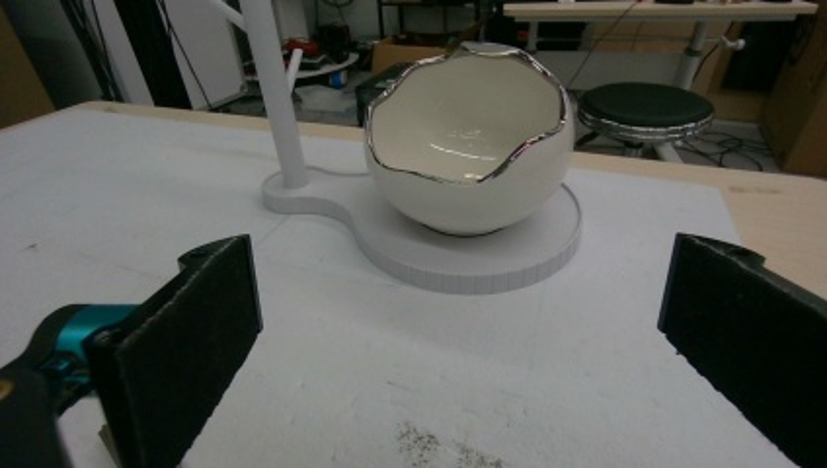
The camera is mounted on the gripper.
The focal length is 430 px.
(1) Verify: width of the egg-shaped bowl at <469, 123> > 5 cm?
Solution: yes
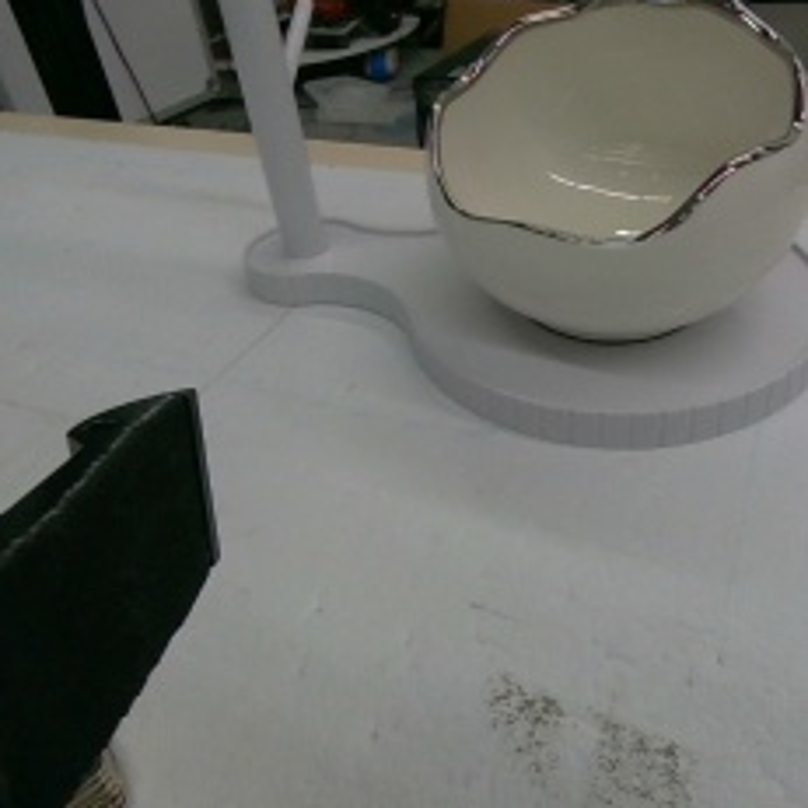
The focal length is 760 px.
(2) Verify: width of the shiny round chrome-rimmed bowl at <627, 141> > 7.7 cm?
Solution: yes
